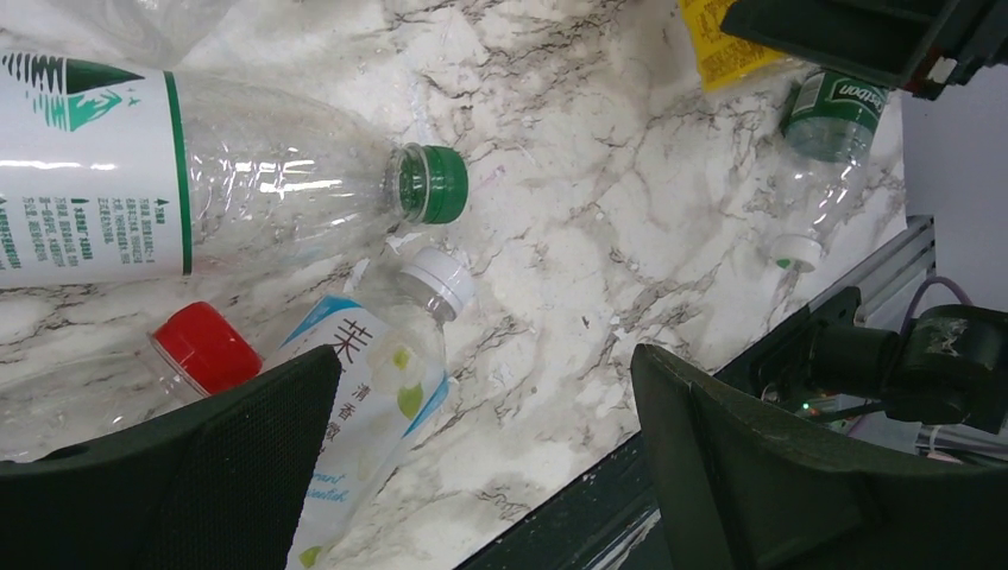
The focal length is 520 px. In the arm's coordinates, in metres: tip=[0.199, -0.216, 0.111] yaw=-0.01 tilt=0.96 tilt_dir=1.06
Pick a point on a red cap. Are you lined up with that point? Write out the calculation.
Red cap: at (197, 339)
Where the gripper would land if it went straight down: (414, 334)
Gap right in the image ≈ -0.068 m
Gap up in the image ≈ 0.002 m
Image right, in the arm's axes = (cos(yaw), sin(yaw)) = (cos(-0.01), sin(-0.01)) = (1.000, -0.010)
Image up, in the arm's axes = (-sin(yaw), cos(yaw)) = (0.010, 1.000)
Move = gap right × image right + gap up × image up = -0.068 × (1.000, -0.010) + 0.002 × (0.010, 1.000) = (-0.068, 0.003) m
Goal = tip + move = (0.199, -0.216) + (-0.068, 0.003) = (0.131, -0.213) m
Length of the move = √((-0.068)² + 0.003²) = 0.068 m
Lined up (within 0.02 m)? 0.068 ≥ 0.02, so no
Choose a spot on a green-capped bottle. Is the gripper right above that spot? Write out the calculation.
Green-capped bottle: at (831, 125)
Where the gripper would land if it went straight down: (414, 334)
Gap right in the image ≈ 0.355 m
Gap up in the image ≈ 0.127 m
Image right, in the arm's axes = (cos(yaw), sin(yaw)) = (cos(-0.01), sin(-0.01)) = (1.000, -0.010)
Image up, in the arm's axes = (-sin(yaw), cos(yaw)) = (0.010, 1.000)
Move = gap right × image right + gap up × image up = 0.355 × (1.000, -0.010) + 0.127 × (0.010, 1.000) = (0.356, 0.123) m
Goal = tip + move = (0.199, -0.216) + (0.356, 0.123) = (0.555, -0.093) m
Length of the move = √(0.356² + 0.123²) = 0.377 m
Lined up (within 0.02 m)? 0.377 ≥ 0.02, so no
